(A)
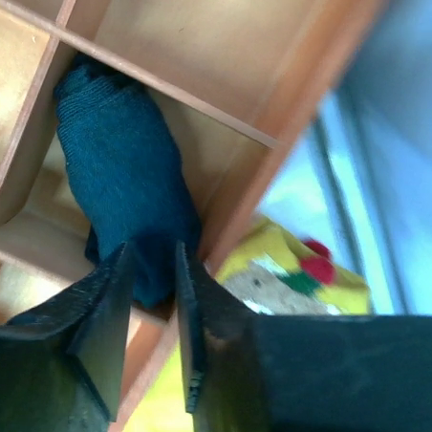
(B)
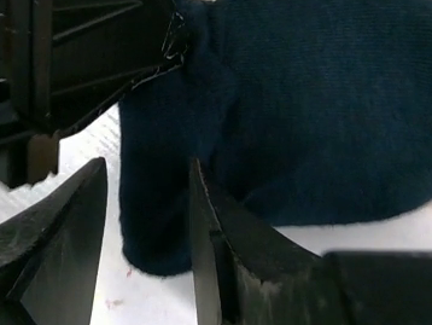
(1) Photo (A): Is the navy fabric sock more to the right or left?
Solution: left
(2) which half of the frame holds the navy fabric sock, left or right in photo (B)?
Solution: right
